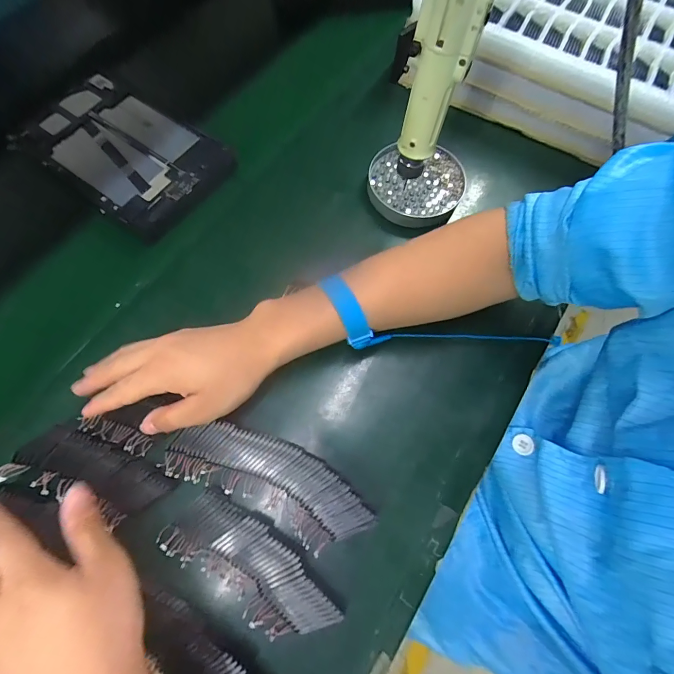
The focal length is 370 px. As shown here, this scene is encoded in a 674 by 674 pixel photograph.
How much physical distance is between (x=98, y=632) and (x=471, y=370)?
0.36 meters

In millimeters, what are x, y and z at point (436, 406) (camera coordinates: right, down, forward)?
(94, 66, 362)

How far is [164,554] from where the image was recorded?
31.3cm

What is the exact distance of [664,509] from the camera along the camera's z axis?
0.22 meters

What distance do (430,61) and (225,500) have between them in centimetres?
38.3

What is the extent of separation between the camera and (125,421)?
343mm

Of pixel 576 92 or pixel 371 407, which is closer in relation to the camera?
pixel 371 407

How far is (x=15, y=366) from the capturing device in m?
0.39

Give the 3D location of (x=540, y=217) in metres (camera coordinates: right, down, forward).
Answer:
(0.162, -0.096, 0.297)

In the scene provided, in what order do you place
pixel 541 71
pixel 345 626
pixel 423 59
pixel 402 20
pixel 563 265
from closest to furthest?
pixel 423 59
pixel 563 265
pixel 345 626
pixel 541 71
pixel 402 20

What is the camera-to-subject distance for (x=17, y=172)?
47.9 centimetres

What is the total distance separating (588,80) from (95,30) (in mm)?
1034

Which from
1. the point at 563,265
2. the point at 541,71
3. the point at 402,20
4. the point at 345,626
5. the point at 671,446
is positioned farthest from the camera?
the point at 402,20

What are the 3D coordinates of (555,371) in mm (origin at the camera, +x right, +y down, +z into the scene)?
(238, 36, 418)

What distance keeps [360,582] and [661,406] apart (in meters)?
0.26

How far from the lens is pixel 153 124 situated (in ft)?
1.44

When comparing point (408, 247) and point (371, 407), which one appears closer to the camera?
point (408, 247)

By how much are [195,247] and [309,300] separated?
0.20 m

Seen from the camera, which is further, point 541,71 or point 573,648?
point 541,71

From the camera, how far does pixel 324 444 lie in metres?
0.36

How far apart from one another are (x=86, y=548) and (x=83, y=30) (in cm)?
109.0

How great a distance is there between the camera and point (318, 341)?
0.33 metres

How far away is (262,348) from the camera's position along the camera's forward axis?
311 millimetres
